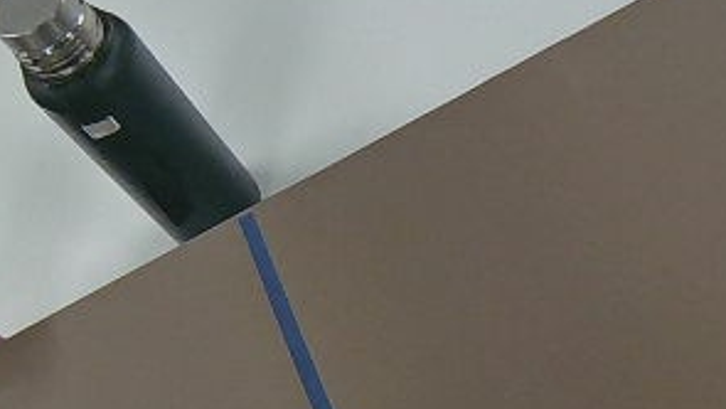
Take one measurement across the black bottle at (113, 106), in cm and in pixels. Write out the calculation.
Real span: about 6.5 cm
Edges: (75, 138), (161, 68)
Span in pixels = sqrt((161 - 75)^2 + (138 - 68)^2) = 111 px
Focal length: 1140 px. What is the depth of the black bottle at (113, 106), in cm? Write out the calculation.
Depth = focal length * real span / span in pixels = 1140 * 6.5 / 111 = 66.8 cm
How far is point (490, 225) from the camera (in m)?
0.642
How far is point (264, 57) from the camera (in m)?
0.876
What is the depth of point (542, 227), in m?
0.634
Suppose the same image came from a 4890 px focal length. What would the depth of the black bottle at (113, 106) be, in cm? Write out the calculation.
Depth = focal length * real span / span in pixels = 4890 * 6.5 / 111 = 286.4 cm
